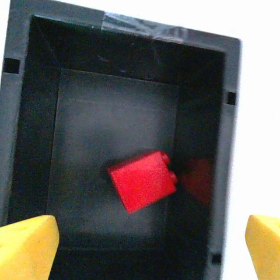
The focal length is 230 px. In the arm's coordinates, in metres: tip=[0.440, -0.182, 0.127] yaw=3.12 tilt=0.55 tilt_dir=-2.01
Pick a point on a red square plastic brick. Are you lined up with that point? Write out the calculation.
Red square plastic brick: at (142, 179)
Where the gripper would land: (127, 196)
Offset right in the image ≈ 0.011 m
Offset up in the image ≈ 0.011 m
Image right, in the arm's axes = (cos(yaw), sin(yaw)) = (cos(3.12), sin(3.12)) = (-1.000, 0.022)
Image up, in the arm's axes = (-sin(yaw), cos(yaw)) = (-0.022, -1.000)
Move = offset right × image right + offset up × image up = 0.011 × (-1.000, 0.022) + 0.011 × (-0.022, -1.000) = (-0.011, -0.011) m
Goal = tip + move = (0.440, -0.182) + (-0.011, -0.011) = (0.429, -0.193) m
Length of the move = √((-0.011)² + (-0.011)²) = 0.016 m
Lined up (within 0.02 m)? 0.016 < 0.02, so yes
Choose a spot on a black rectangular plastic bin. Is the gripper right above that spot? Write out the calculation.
Black rectangular plastic bin: at (231, 122)
Where the gripper would land: (127, 196)
Offset right in the image ≈ 0.052 m
Offset up in the image ≈ 0.046 m
Image right, in the arm's axes = (cos(yaw), sin(yaw)) = (cos(3.12), sin(3.12)) = (-1.000, 0.022)
Image up, in the arm's axes = (-sin(yaw), cos(yaw)) = (-0.022, -1.000)
Move = offset right × image right + offset up × image up = 0.052 × (-1.000, 0.022) + 0.046 × (-0.022, -1.000) = (-0.053, -0.045) m
Goal = tip + move = (0.440, -0.182) + (-0.053, -0.045) = (0.387, -0.227) m
Length of the move = √((-0.053)² + (-0.045)²) = 0.070 m
Lined up (within 0.02 m)? 0.070 ≥ 0.02, so no
